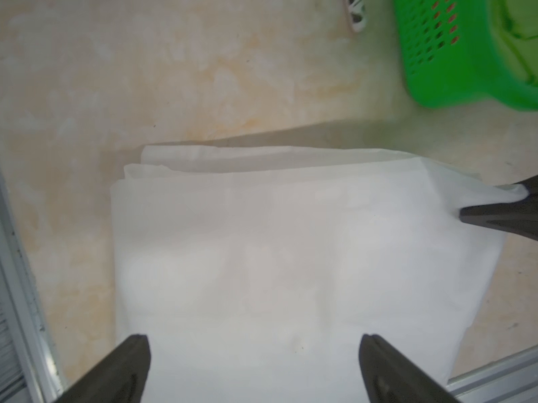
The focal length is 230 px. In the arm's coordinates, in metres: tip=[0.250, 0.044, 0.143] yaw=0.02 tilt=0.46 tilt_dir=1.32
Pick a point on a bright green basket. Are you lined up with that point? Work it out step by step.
Bright green basket: pixel (458, 70)
Spot straight below the gripper: (232, 270)
Offset right in the image ≈ 0.176 m
Offset up in the image ≈ 0.154 m
Image right, in the arm's axes = (cos(yaw), sin(yaw)) = (cos(0.02), sin(0.02)) = (1.000, 0.020)
Image up, in the arm's axes = (-sin(yaw), cos(yaw)) = (-0.020, 1.000)
Move = offset right × image right + offset up × image up = 0.176 × (1.000, 0.020) + 0.154 × (-0.020, 1.000) = (0.173, 0.158) m
New position = tip + move = (0.250, 0.044) + (0.173, 0.158) = (0.423, 0.202) m
Length of the move = √(0.173² + 0.158²) = 0.234 m
Lined up (within 0.02 m)? 0.234 ≥ 0.02, so no
